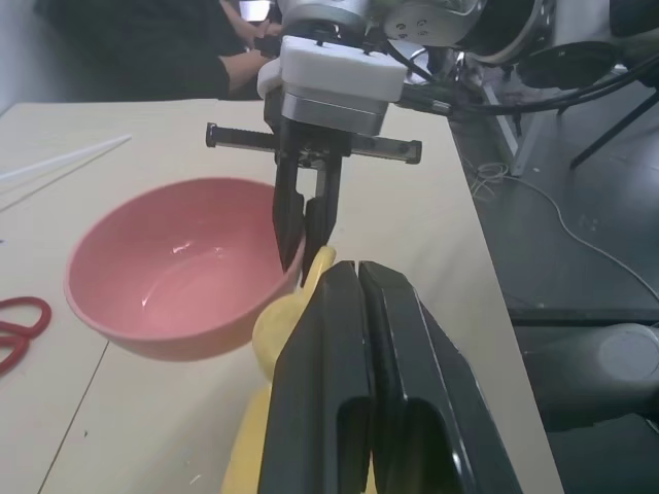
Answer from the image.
What's the depth of the spot at pixel x=400, y=298 in this frame? Roughly is fine. Reply in plain English.
It's 3 inches away.

What's the depth of the spot at pixel x=634, y=399 in this frame? Roughly is fine. Reply in plain English.
It's 16 inches away.

What's the depth of the spot at pixel x=297, y=116 in this frame? Roughly is fine. Reply in plain English.
It's 7 inches away.

What's the depth of the spot at pixel x=543, y=355 in this frame? Roughly is fine. Reply in plain English.
It's 19 inches away.

What's the depth of the spot at pixel x=639, y=46 in this frame? Roughly is fine. Reply in plain English.
It's 11 inches away.

What's the depth of the spot at pixel x=457, y=231 in this frame? Roughly is fine. Reply in plain English.
It's 19 inches away.

Estimate, in the real 3D scene, the distance from the spot at pixel x=297, y=116 to the spot at pixel x=639, y=46. Roughly is fine. Reply in plain English.
Looks like 10 inches.

